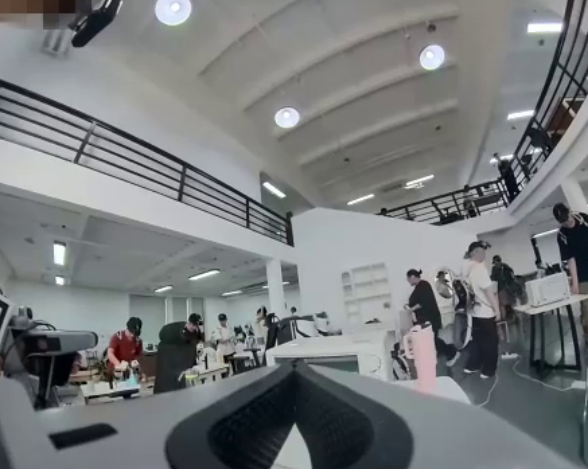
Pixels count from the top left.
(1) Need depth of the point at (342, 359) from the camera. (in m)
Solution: The point at (342, 359) sits 0.55 m from the camera.
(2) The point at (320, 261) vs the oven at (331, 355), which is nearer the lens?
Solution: Of the point at (320, 261) and the oven at (331, 355), the one in front from the camera's view is the oven at (331, 355).
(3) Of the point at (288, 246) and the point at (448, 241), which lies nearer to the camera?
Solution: Comparing how far the point at (288, 246) and the point at (448, 241) are from the camera, the nearer is the point at (448, 241).
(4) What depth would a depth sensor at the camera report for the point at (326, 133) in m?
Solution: The estimated depth of the point at (326, 133) from the camera is 5.36 m.
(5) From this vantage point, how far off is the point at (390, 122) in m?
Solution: In camera coordinates, the point at (390, 122) has a depth of 4.79 m.
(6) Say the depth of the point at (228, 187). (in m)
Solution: In camera coordinates, the point at (228, 187) has a depth of 3.87 m.
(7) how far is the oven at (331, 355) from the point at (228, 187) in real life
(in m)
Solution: The distance separating the point at (228, 187) and the oven at (331, 355) is roughly 3.83 m.
